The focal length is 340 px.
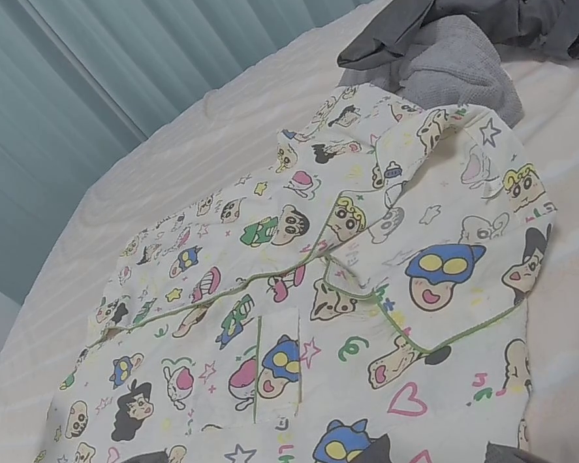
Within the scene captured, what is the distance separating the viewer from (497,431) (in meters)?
0.142

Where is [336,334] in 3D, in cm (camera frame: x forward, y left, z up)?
(23.7, -3.4, -7.5)

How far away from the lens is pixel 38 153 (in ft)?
5.188

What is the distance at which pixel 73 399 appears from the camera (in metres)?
0.362

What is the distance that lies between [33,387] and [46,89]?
1517mm

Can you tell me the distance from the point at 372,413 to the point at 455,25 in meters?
0.427

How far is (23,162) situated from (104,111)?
0.570m

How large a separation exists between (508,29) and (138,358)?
59.4cm

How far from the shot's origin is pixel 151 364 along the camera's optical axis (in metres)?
0.335

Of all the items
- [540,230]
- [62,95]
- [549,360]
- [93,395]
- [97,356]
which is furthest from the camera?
[62,95]

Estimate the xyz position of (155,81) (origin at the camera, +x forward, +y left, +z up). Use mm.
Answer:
(1518, 632, 716)

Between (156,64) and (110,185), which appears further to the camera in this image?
(156,64)

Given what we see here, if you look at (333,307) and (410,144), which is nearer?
(333,307)

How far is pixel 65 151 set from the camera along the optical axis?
160.9 cm

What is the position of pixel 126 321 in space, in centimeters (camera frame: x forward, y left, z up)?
(42.3, 22.2, -11.5)

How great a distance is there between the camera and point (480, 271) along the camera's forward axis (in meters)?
0.190

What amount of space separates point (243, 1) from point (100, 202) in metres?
1.046

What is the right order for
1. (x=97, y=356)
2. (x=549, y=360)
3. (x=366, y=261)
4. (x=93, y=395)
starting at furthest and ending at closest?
(x=97, y=356) > (x=93, y=395) > (x=366, y=261) > (x=549, y=360)

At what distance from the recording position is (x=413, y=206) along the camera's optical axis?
11.77 inches

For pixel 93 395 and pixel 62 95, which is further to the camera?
pixel 62 95

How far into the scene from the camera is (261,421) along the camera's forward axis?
0.729 ft

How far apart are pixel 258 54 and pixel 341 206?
4.780 feet

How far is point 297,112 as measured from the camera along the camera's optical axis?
24.31 inches
